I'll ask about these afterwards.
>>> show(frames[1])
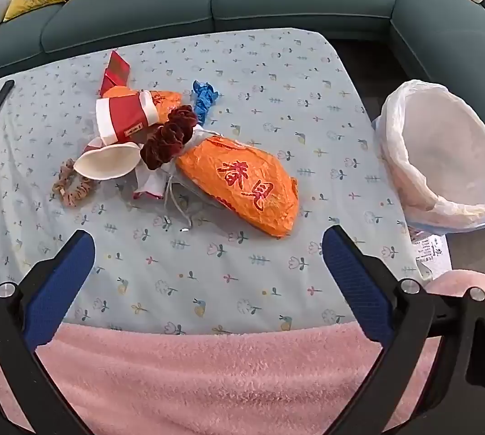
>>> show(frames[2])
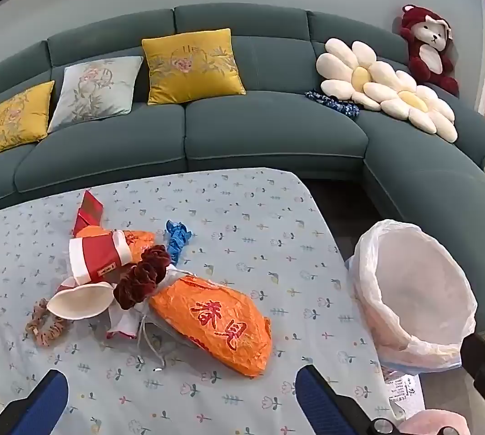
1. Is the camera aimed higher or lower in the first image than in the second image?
Lower.
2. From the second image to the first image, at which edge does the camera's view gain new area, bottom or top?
Bottom.
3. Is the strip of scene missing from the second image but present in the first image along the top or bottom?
Bottom.
